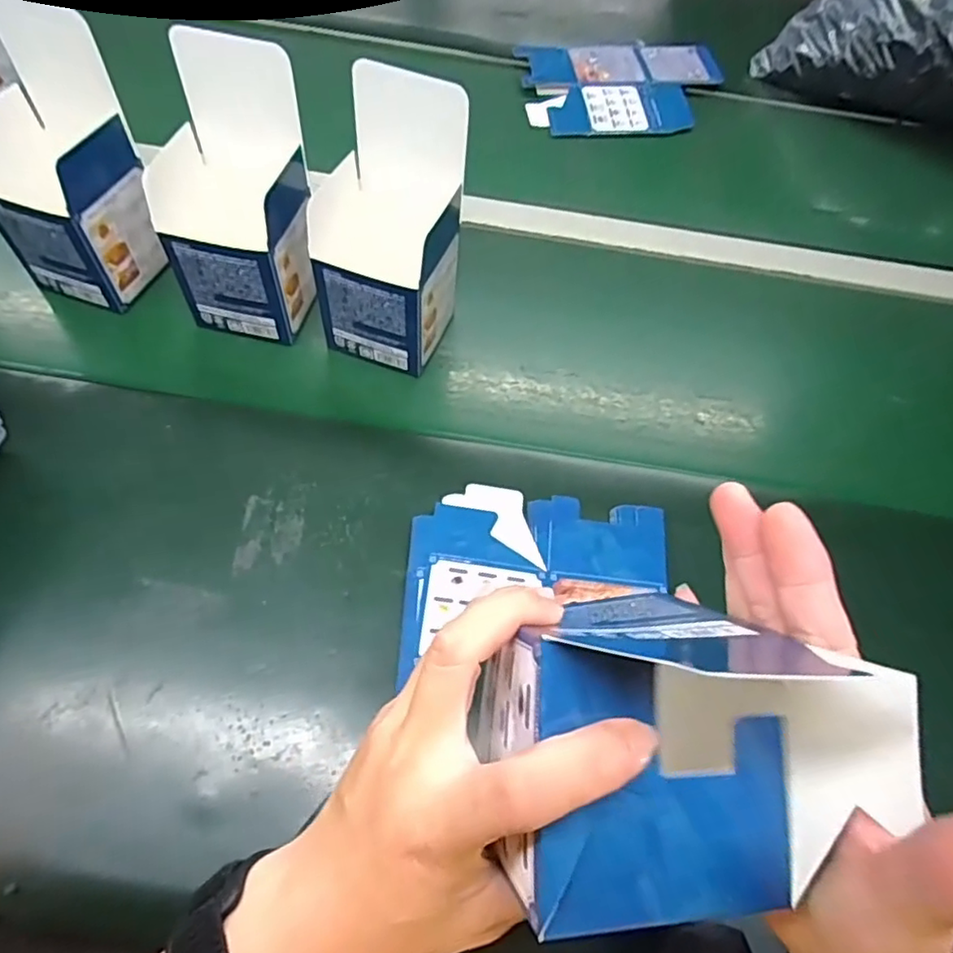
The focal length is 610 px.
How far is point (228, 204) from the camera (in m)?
0.396
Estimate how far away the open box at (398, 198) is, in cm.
43.9
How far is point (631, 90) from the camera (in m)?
0.705
